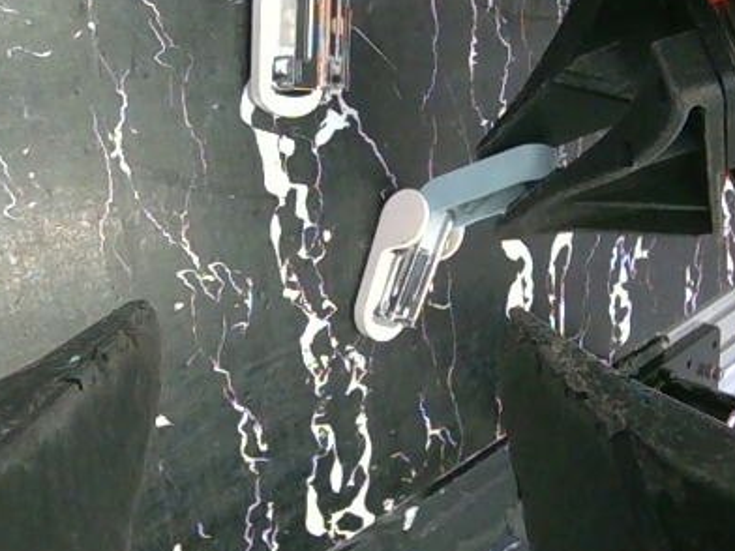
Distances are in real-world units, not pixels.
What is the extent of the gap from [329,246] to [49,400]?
0.800ft

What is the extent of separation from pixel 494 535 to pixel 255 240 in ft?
0.827

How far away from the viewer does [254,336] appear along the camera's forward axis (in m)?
0.319

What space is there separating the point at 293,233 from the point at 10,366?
11.8 cm

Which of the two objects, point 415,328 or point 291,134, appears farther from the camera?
point 415,328

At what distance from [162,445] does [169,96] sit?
0.416 feet

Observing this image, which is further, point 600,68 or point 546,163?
point 546,163

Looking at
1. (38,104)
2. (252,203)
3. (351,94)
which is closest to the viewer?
(38,104)

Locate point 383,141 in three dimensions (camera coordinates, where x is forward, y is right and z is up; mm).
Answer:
(346, 7, 58)

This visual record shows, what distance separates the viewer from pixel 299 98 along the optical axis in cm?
30.0

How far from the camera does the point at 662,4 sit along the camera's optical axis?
254mm

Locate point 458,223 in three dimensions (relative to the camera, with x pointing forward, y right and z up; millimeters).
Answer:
(346, 38, 22)

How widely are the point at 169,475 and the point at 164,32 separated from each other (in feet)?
0.526

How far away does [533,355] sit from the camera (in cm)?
12.4

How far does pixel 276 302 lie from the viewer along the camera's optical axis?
32.4 centimetres

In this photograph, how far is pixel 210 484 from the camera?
1.045 ft

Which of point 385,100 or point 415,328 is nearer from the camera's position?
point 385,100

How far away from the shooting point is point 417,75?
0.354m

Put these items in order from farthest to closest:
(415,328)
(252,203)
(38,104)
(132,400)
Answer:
(415,328) > (252,203) > (38,104) > (132,400)

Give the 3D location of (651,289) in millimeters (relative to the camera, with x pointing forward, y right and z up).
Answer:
(544, 188, -9)

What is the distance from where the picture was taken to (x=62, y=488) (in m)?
0.097

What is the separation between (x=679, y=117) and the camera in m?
0.227
